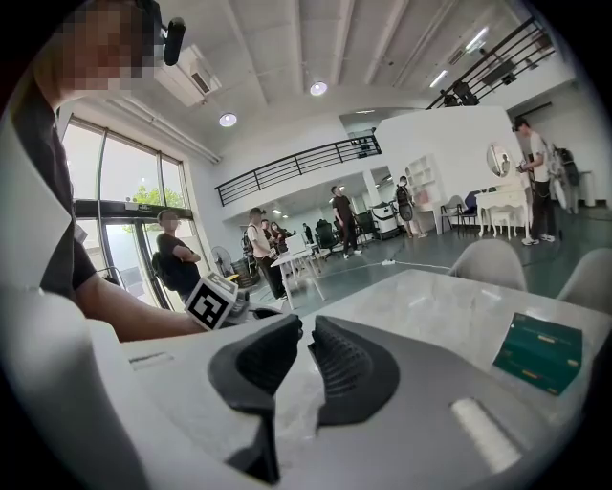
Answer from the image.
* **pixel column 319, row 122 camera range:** 4.52m
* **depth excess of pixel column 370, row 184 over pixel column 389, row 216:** 0.63m
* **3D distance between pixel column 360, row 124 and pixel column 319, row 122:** 3.20m
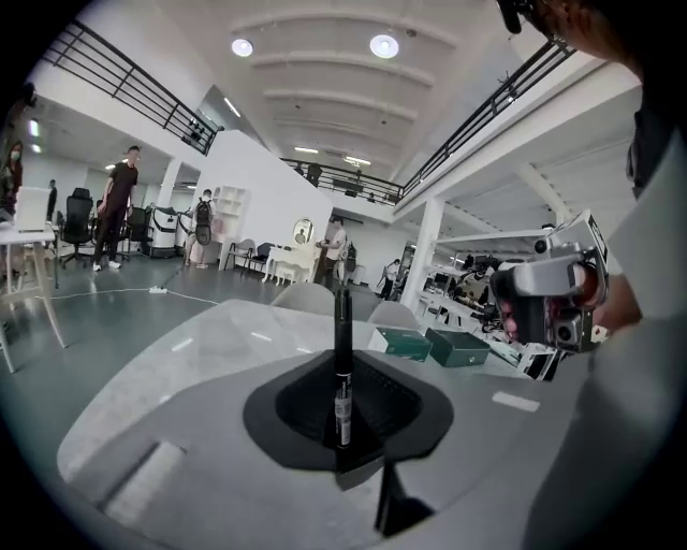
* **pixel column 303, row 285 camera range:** 0.84m
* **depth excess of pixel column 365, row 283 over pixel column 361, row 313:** 2.92m
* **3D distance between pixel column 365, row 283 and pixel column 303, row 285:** 5.52m
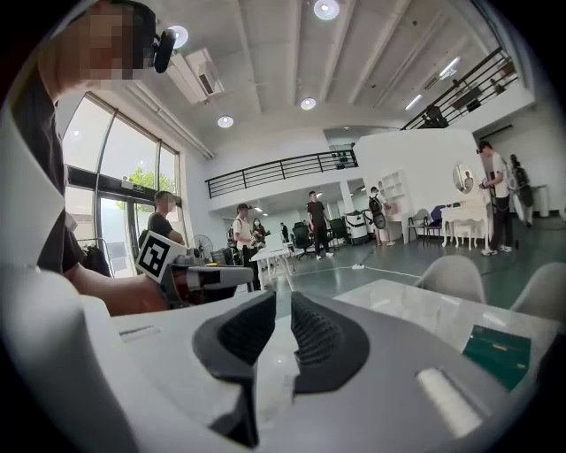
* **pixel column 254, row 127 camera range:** 4.95m
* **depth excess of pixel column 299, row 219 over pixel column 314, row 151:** 3.63m
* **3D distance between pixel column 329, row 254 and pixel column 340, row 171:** 3.31m
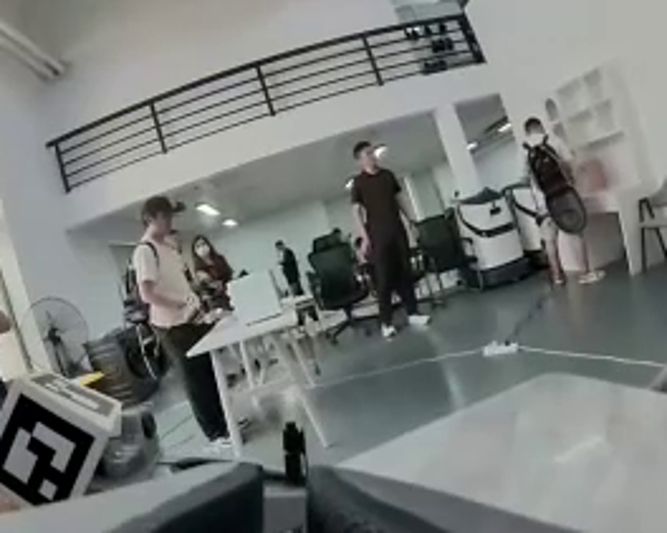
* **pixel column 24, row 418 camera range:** 0.16m
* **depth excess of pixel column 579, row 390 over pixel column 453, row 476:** 0.10m
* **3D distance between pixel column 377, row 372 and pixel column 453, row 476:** 2.60m
